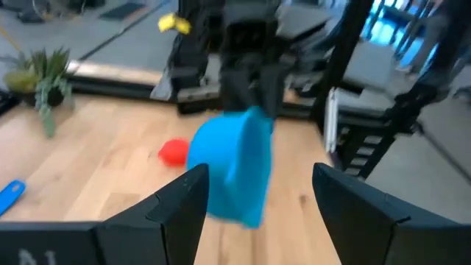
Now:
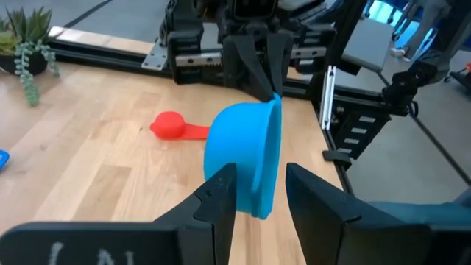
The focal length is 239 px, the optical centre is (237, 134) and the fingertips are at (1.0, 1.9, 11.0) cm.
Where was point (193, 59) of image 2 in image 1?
[193, 95]
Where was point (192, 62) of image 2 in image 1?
[191, 98]
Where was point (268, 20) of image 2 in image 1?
[263, 52]
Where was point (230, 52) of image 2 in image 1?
[226, 87]
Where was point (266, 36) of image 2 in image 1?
[260, 68]
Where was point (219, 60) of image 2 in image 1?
[217, 95]
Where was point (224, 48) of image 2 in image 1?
[221, 82]
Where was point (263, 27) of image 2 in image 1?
[258, 60]
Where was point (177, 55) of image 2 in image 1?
[179, 91]
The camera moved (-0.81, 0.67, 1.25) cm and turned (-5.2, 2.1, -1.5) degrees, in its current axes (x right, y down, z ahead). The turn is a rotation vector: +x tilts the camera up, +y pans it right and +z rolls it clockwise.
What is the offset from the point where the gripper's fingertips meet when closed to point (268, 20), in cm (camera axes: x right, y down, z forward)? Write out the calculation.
In image 1: (263, 52)
Lens distortion: small, but there's too little parallax to triangulate reliably
Estimated depth ≈ 25.9 cm
Right of the camera ≈ 3.4 cm
Down from the camera ≈ -12.5 cm
Offset = (right, down, depth) - fingertips = (3.4, -12.5, 25.9) - (1.0, 1.9, 11.0) = (2.4, -14.4, 14.9) cm
Would closing now pinch that exact spot? no
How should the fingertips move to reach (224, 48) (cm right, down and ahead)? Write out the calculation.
In image 1: (221, 82)
Lens distortion: small, but there's too little parallax to triangulate reliably
Estimated depth ≈ 23.5 cm
Right of the camera = (x - centre x) · depth / focal length = (224 - 237) · 23.5 / 239 = -1.3 cm
Down from the camera = (y - centre y) · depth / focal length = (48 - 134) · 23.5 / 239 = -8.5 cm
Offset = (right, down, depth) - fingertips = (-1.3, -8.5, 23.5) - (1.0, 1.9, 11.0) = (-2.3, -10.4, 12.5) cm
Would closing now pinch that exact spot? no
